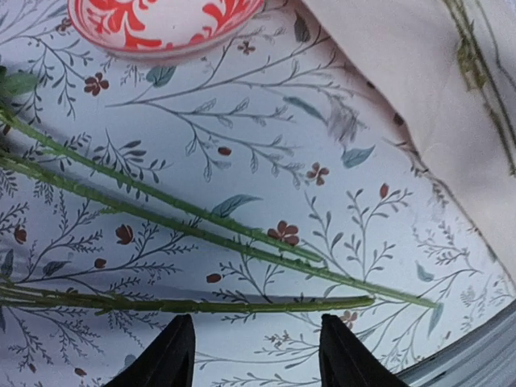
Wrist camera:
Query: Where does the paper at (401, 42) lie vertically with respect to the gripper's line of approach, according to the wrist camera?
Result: 0.120 metres up.
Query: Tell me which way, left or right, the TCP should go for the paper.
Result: Right.
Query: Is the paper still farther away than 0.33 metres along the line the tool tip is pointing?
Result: No.
